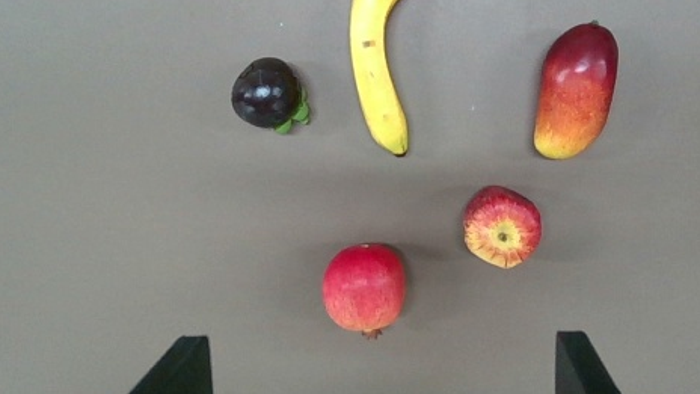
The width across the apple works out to 6.9 centimeters.
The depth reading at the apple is 49.7 centimeters.
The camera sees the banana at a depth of 50.1 centimeters.
